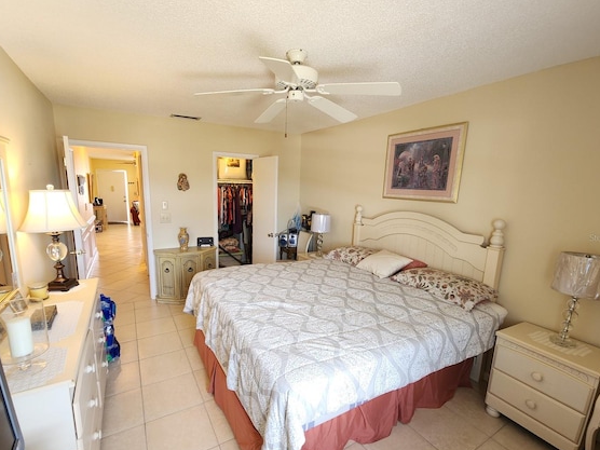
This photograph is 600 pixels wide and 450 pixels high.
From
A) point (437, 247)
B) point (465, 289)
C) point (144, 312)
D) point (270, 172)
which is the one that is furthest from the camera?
point (270, 172)

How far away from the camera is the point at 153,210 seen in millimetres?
3651

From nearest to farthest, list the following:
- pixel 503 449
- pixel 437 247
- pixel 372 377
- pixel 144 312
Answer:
pixel 372 377, pixel 503 449, pixel 437 247, pixel 144 312

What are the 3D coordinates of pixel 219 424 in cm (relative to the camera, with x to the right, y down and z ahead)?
(-54, 132, 179)

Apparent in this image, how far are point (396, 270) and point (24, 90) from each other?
347cm

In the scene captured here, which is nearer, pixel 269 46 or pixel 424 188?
pixel 269 46

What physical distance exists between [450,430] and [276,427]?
4.43 feet

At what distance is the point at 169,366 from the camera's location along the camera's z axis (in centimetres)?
233

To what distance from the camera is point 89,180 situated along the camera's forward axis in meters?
6.62

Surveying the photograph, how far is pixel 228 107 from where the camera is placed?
10.1ft

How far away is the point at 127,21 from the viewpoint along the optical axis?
1537 mm

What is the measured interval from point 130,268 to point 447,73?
546 cm

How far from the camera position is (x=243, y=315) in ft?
5.95

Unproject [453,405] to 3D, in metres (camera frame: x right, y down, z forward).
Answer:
(1.14, 1.35, 2.12)

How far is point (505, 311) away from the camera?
2227 millimetres

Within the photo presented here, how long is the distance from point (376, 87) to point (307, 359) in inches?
60.7

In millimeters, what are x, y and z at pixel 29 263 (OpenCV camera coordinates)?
(-1898, 274, 1867)

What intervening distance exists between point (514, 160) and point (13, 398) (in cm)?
315

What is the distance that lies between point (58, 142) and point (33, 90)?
2.81ft

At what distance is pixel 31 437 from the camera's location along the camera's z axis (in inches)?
36.7

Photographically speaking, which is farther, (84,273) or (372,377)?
(84,273)

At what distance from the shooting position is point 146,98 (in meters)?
2.81

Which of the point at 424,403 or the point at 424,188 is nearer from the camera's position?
the point at 424,403
